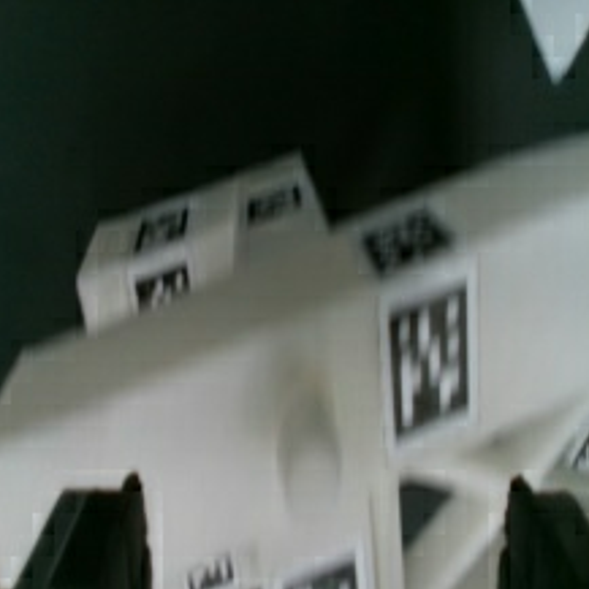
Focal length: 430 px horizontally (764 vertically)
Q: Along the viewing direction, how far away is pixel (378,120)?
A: ~198 mm.
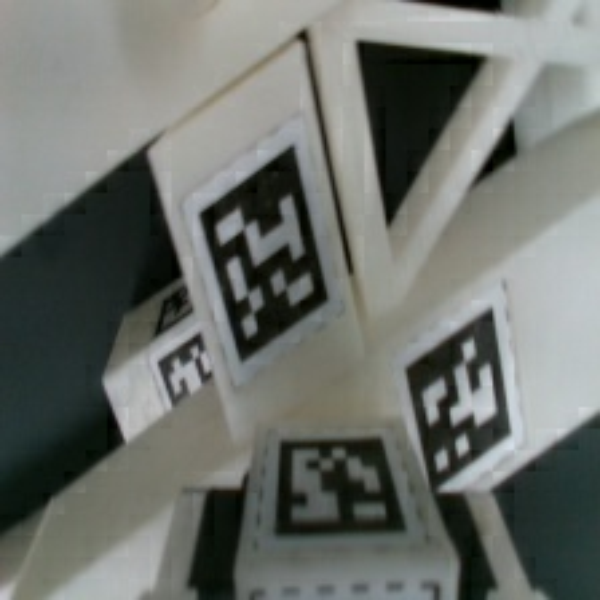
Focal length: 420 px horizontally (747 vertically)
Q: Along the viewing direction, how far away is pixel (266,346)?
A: ~97 mm.
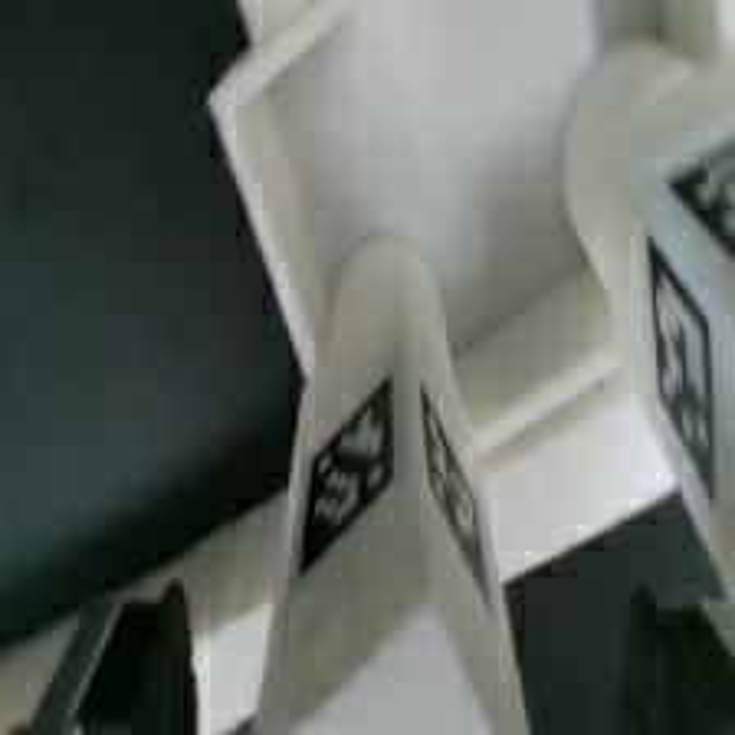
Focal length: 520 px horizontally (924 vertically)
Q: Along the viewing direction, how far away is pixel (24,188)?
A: ~141 mm.
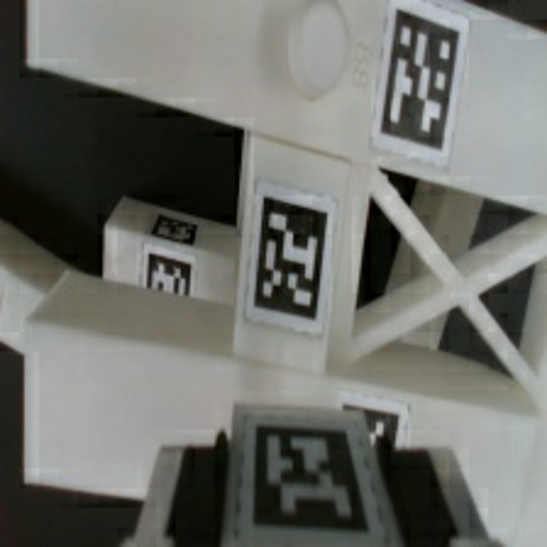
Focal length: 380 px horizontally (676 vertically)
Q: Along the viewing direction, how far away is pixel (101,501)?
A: ~231 mm.
